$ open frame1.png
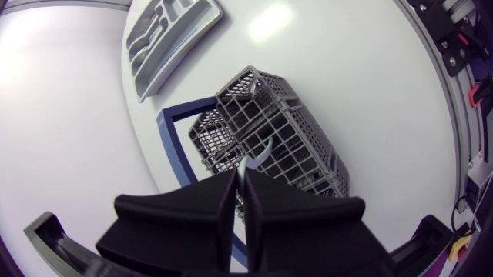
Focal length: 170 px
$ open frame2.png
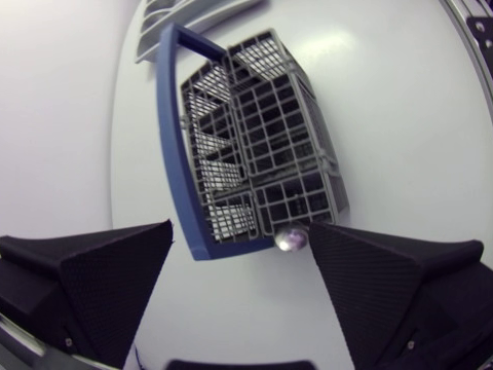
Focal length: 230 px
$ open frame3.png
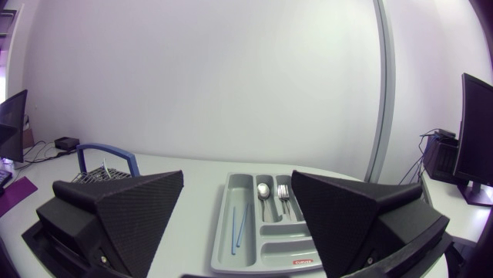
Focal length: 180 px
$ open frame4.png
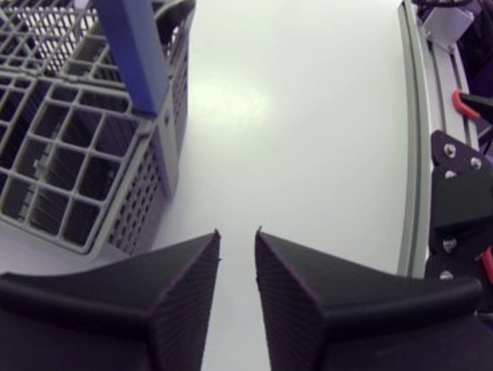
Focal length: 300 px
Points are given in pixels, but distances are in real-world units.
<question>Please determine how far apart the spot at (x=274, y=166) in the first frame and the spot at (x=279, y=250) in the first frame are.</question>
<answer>6.6 inches</answer>
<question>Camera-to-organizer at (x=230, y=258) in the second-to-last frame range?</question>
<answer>11.4 inches</answer>
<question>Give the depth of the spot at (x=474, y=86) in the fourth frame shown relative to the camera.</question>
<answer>53.5 inches</answer>
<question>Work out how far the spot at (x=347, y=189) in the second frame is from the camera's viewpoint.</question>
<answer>11.4 inches</answer>
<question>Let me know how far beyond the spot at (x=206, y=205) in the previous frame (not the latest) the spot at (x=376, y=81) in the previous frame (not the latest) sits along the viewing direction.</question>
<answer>8.8 inches</answer>
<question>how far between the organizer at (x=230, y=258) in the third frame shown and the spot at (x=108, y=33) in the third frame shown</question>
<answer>46.8 inches</answer>
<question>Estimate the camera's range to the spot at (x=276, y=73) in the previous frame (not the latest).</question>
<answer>28.7 inches</answer>
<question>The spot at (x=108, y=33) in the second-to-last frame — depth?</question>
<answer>27.4 inches</answer>
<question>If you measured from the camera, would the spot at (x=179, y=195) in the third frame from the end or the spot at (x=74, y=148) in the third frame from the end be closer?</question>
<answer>the spot at (x=179, y=195) in the third frame from the end</answer>
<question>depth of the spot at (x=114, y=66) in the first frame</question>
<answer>26.5 inches</answer>
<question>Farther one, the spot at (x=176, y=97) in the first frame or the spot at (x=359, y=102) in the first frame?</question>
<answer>the spot at (x=176, y=97) in the first frame</answer>
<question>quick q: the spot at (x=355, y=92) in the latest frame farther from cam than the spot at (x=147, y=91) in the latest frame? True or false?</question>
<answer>true</answer>
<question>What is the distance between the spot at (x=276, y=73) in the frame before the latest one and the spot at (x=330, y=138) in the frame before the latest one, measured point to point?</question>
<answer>16.2 inches</answer>
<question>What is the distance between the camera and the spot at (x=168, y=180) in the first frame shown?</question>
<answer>21.6 inches</answer>
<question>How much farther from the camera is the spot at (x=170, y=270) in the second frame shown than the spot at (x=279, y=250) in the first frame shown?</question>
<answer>17.2 inches</answer>
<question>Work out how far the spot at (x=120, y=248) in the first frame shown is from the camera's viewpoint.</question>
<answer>1.1 inches</answer>
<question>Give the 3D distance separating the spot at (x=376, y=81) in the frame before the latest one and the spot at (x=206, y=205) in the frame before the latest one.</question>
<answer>39.0 inches</answer>
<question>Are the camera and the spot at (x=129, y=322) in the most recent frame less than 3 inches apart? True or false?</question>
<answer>true</answer>
